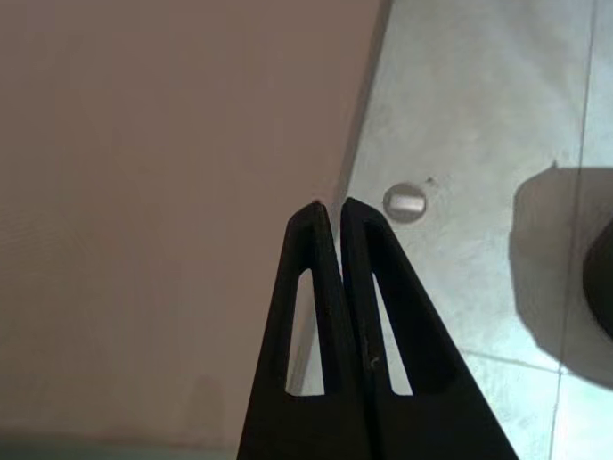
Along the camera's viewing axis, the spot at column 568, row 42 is 91.7 centimetres out.
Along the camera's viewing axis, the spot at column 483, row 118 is 86.0 centimetres out.
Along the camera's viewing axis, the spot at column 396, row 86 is 89.4 centimetres out.
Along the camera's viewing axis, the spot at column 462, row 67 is 91.0 centimetres out.
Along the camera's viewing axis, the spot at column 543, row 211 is 77.6 centimetres out.
